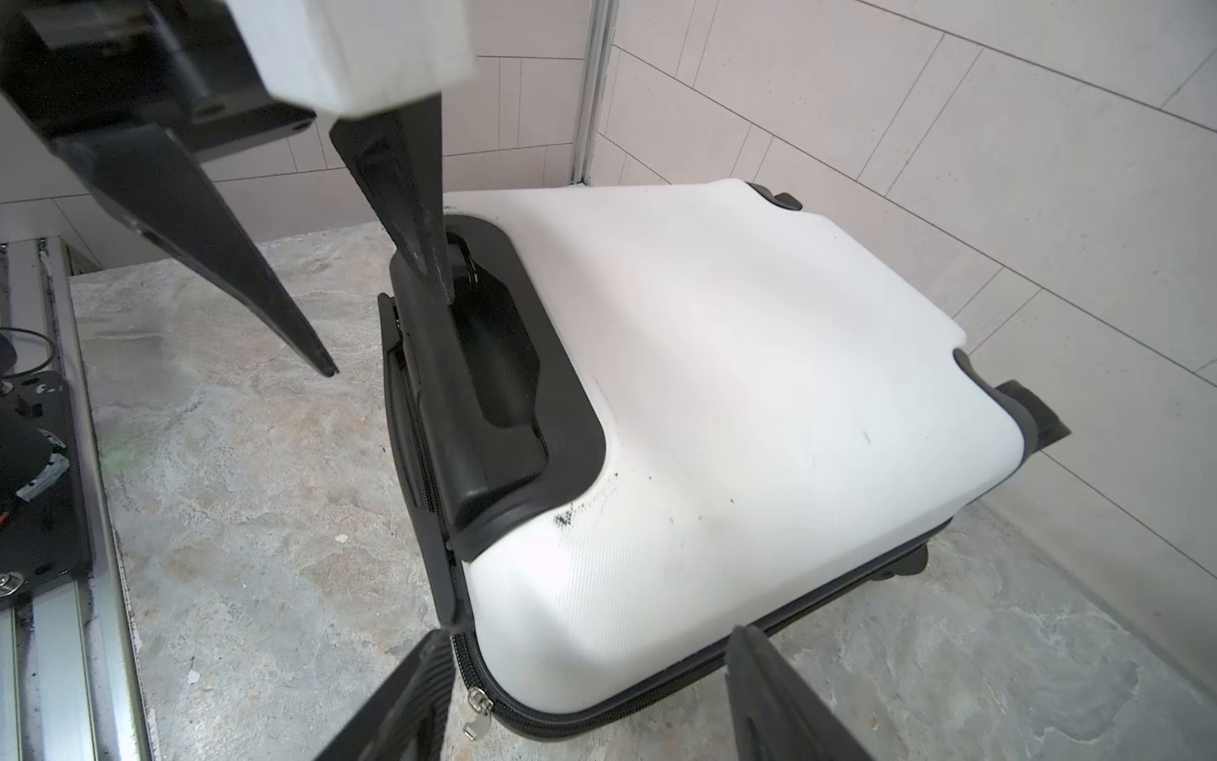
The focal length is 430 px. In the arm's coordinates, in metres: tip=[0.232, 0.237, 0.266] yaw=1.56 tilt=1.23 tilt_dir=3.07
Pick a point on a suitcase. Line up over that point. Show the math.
Suitcase: at (699, 423)
Spot straight below the gripper: (539, 741)
Offset right in the picture ~ 0.052 m
Offset up in the picture ~ 0.096 m
Picture right, in the arm's axes = (cos(yaw), sin(yaw)) = (cos(1.56), sin(1.56)) = (0.011, 1.000)
Picture up, in the arm's axes = (-sin(yaw), cos(yaw)) = (-1.000, 0.011)
Move = offset right * picture right + offset up * picture up = 0.052 * (0.011, 1.000) + 0.096 * (-1.000, 0.011) = (-0.095, 0.053) m
Target = tip + move = (0.232, 0.237) + (-0.095, 0.053) = (0.137, 0.290) m
Length of the move = sqrt((-0.095)**2 + 0.053**2) = 0.109 m
Lined up to begin with (within 0.02 m)? 0.109 >= 0.02, so no
